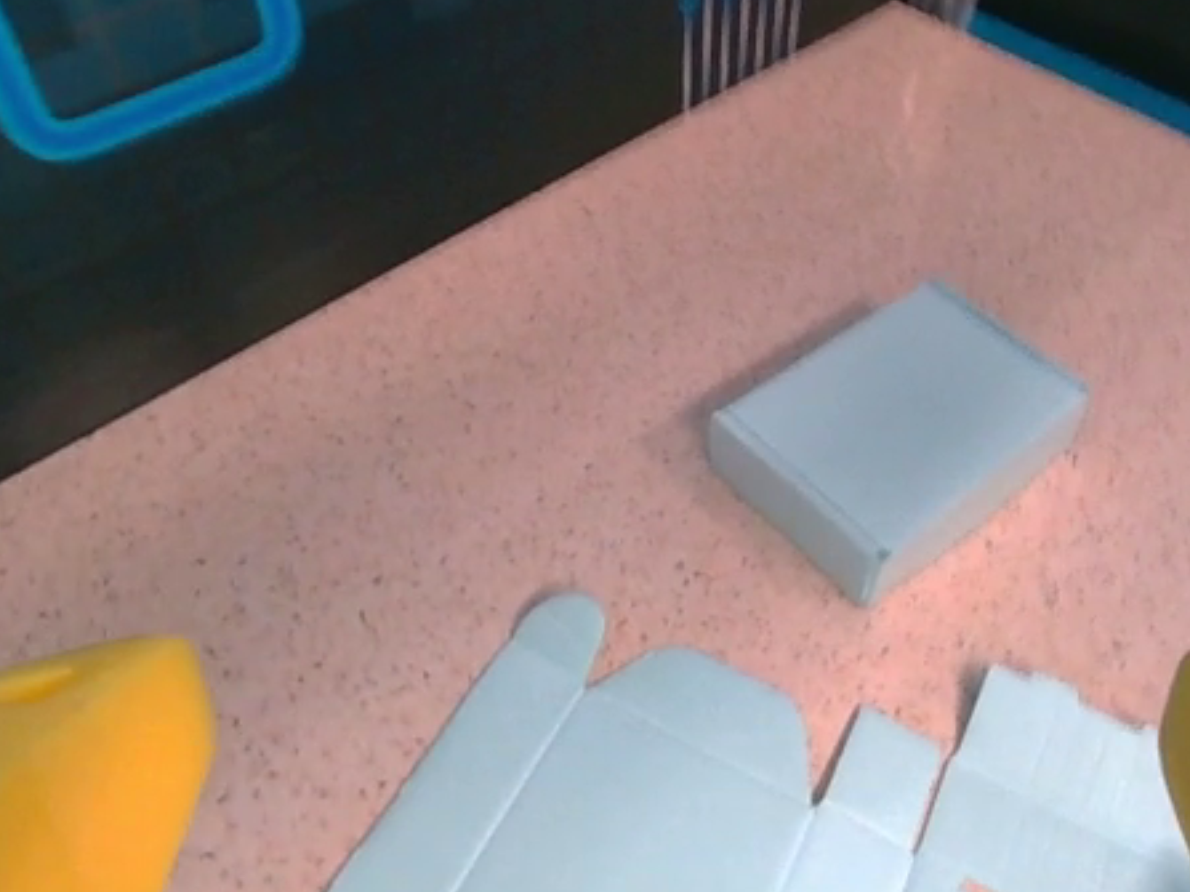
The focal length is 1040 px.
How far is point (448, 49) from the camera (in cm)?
54.9
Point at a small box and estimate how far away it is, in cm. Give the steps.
Pixel: (919, 419)
Opposite edges: (833, 338), (974, 529)
Apparent size = √((974 - 833)² + (529 - 338)²) = 237 px
Physical size ≈ 11.0 cm
Depth = focal length · physical size / apparent size = 1040 · 11.0 / 237 = 48.3 cm
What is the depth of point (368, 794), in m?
0.392
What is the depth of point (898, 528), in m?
0.436
